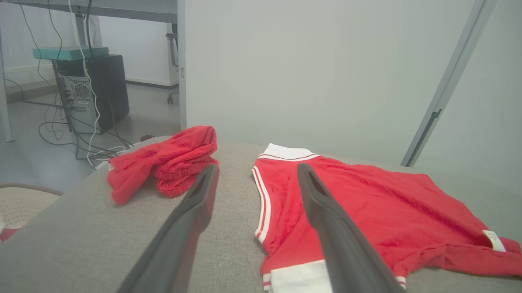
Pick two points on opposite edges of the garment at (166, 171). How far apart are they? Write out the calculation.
Physical size ≈ 9.5 cm
Edges: (155, 143), (176, 195)
Size in the image = sqrt((176 - 155)^2 + (195 - 143)^2) = 56 px
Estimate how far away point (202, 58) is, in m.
0.76
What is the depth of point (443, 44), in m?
0.67
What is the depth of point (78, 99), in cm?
119.8
